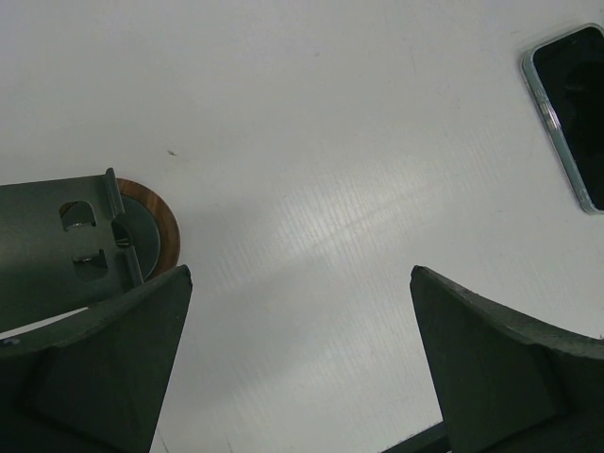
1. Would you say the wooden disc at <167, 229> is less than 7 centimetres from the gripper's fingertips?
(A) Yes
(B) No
B
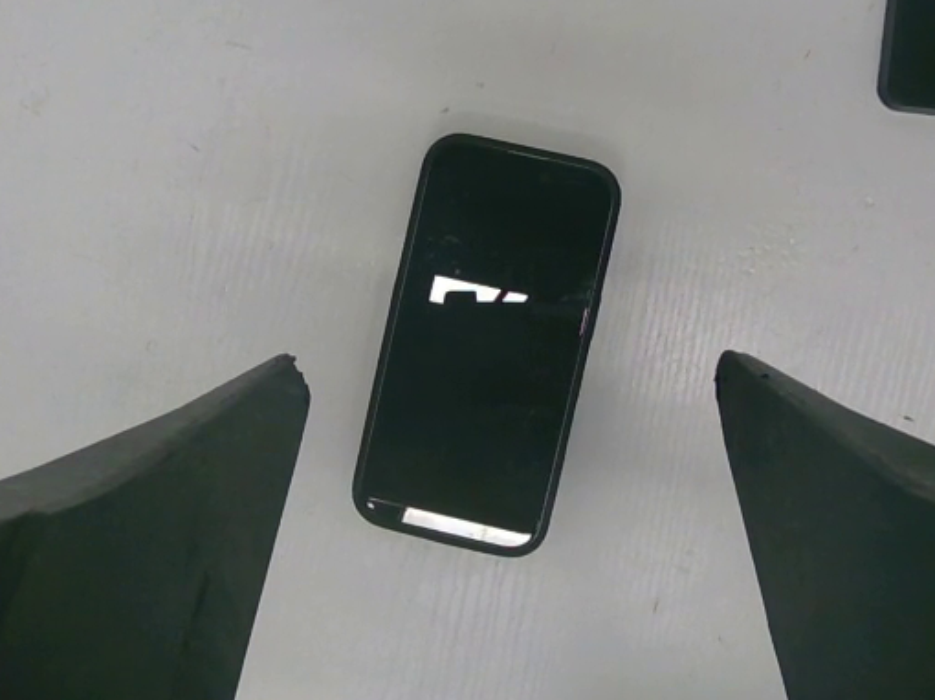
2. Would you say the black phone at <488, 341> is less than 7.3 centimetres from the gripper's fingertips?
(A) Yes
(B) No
B
